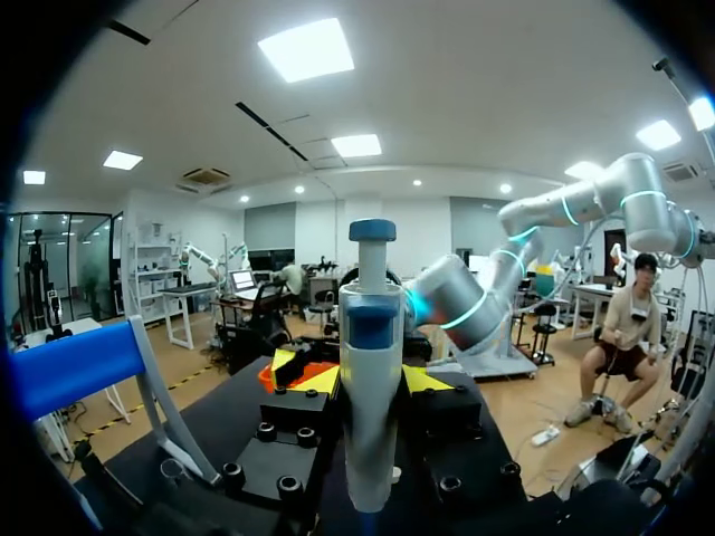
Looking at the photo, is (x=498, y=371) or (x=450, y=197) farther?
(x=450, y=197)

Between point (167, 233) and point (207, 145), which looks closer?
point (207, 145)

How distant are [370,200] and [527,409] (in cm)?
490.1

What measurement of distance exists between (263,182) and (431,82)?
3389 millimetres

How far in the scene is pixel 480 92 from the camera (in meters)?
1.474

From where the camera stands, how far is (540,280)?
2.063 metres

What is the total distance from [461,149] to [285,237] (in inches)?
171.53

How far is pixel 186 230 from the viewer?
3.874m

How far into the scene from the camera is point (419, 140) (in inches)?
105.73

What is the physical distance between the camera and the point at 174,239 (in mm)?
3542

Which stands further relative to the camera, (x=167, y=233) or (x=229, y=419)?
(x=167, y=233)

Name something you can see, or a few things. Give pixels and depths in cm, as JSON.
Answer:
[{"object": "pipette", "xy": [371, 414], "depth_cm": 9.0}]

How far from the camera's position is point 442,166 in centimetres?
343.7

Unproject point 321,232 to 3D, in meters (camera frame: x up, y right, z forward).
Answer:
(1.087, -1.105, 5.399)

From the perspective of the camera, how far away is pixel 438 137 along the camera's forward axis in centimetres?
257.8

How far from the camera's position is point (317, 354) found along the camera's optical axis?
22.5 cm

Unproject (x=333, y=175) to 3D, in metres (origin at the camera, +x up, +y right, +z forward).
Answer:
(1.801, -0.609, 3.821)

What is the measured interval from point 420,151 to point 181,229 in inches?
188.31
